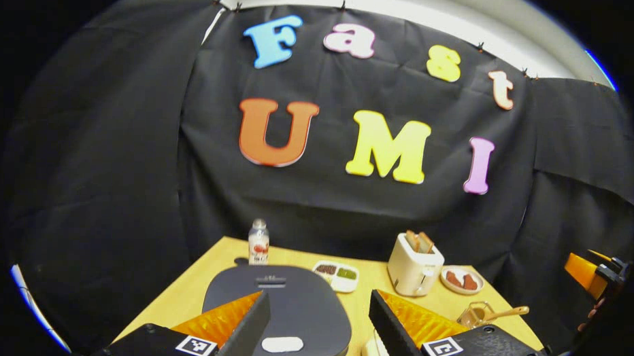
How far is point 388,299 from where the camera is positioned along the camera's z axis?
114 millimetres

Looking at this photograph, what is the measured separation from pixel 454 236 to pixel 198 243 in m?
1.189

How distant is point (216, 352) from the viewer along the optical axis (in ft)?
0.176

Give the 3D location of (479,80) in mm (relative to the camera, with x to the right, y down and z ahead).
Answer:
(794, -601, 759)

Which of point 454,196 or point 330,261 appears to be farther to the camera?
point 454,196

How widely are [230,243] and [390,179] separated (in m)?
0.701

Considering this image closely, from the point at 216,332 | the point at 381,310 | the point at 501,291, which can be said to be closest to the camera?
the point at 216,332

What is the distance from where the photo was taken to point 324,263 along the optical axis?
2.267ft

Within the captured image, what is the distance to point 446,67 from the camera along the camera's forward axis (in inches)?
30.07

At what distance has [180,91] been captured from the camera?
2.285 ft

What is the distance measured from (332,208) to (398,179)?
309 mm

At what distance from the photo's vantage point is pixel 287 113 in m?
0.822

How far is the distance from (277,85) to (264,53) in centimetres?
20.2

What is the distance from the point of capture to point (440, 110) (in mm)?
808

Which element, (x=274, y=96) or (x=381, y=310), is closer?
(x=381, y=310)

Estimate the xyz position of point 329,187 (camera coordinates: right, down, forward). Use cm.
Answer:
(4.9, 4.0, 85.1)

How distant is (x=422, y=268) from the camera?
49.2cm

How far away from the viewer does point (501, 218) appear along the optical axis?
0.736 m

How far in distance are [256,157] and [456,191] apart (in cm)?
86.4

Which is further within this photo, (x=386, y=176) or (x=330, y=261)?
(x=386, y=176)

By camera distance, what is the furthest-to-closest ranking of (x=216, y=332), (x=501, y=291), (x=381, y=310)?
(x=501, y=291) > (x=381, y=310) > (x=216, y=332)

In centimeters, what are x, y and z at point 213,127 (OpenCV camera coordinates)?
(-42.2, -24.5, 79.9)

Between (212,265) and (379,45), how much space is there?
3.835 feet
